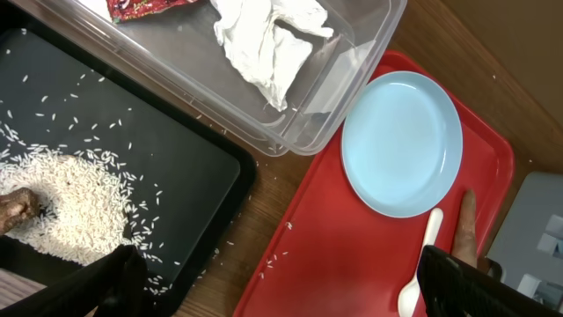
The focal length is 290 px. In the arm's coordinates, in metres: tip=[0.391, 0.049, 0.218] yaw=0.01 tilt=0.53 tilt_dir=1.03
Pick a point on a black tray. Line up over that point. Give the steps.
Black tray: pixel (203, 177)
Where the gripper would land: (219, 186)
Offset right in the picture ≈ -0.017 m
Offset up in the picture ≈ 0.011 m
Picture right, in the arm's axes = (cos(yaw), sin(yaw)) = (cos(0.01), sin(0.01)) = (1.000, 0.010)
Picture up, in the arm's axes = (-sin(yaw), cos(yaw)) = (-0.010, 1.000)
Move = offset right × picture right + offset up × picture up = -0.017 × (1.000, 0.010) + 0.011 × (-0.010, 1.000) = (-0.017, 0.011) m
New position = tip + move = (0.391, 0.049) + (-0.017, 0.011) = (0.374, 0.060) m
Length of the move = √((-0.017)² + 0.011²) = 0.02025 m
Lined up to begin with (within 0.02 m)? 0.02025 ≥ 0.02, so no
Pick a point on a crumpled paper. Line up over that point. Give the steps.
Crumpled paper: pixel (268, 40)
Where the gripper would land: (219, 186)
Offset right in the picture ≈ 0.044 m
Offset up in the picture ≈ 0.152 m
Picture right, in the arm's axes = (cos(yaw), sin(yaw)) = (cos(0.01), sin(0.01)) = (1.000, 0.010)
Picture up, in the arm's axes = (-sin(yaw), cos(yaw)) = (-0.010, 1.000)
Move = offset right × picture right + offset up × picture up = 0.044 × (1.000, 0.010) + 0.152 × (-0.010, 1.000) = (0.042, 0.152) m
New position = tip + move = (0.391, 0.049) + (0.042, 0.152) = (0.433, 0.201) m
Length of the move = √(0.042² + 0.152²) = 0.158 m
Lined up to begin with (within 0.02 m)? 0.158 ≥ 0.02, so no
